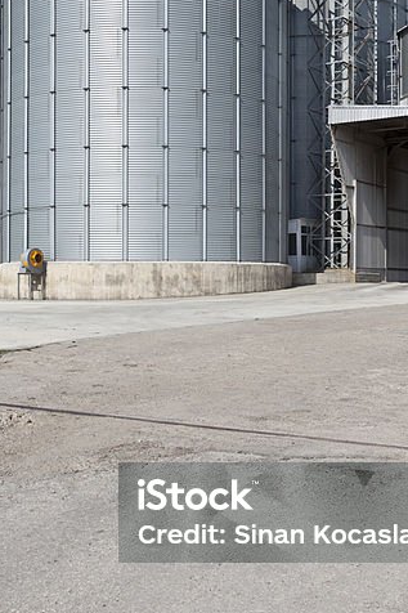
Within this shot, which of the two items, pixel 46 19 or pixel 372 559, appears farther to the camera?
pixel 46 19

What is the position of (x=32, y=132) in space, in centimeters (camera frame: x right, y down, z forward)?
(-774, -790, 3933)

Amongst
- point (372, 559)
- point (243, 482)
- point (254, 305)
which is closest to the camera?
point (372, 559)

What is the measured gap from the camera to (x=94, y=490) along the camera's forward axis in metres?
6.54

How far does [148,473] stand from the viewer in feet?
22.8

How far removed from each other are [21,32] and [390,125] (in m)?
17.9

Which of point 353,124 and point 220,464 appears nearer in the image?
point 220,464

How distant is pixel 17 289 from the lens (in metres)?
38.8

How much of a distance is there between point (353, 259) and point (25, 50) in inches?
743

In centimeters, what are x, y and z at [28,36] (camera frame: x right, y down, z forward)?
(-796, -1228, 3951)

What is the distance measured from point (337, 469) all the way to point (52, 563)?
2661 millimetres

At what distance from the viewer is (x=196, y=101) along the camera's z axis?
38203mm

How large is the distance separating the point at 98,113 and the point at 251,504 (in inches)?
1312

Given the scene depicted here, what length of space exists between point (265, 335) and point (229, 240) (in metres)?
21.4

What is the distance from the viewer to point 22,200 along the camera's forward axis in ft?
131

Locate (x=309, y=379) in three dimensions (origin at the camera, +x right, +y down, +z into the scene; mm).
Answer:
(1436, 986, 11853)

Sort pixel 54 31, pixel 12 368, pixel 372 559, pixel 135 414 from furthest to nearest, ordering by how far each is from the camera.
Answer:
pixel 54 31 > pixel 12 368 > pixel 135 414 > pixel 372 559

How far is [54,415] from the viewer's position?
943 cm

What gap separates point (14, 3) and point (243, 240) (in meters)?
15.5

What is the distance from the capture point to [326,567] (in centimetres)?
491

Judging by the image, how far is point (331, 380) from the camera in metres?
11.7

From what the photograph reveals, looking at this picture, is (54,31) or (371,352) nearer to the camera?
(371,352)

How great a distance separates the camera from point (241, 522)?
578 centimetres
